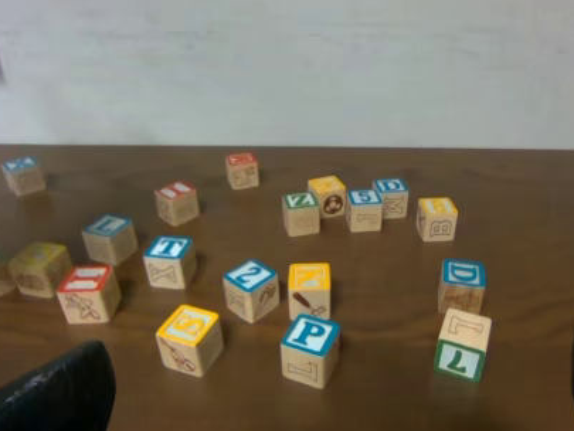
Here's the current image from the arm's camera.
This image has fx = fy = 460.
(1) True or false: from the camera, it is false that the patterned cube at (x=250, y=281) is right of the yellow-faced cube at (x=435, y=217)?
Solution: true
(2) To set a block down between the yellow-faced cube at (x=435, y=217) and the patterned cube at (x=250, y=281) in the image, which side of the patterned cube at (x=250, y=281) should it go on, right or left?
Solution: right
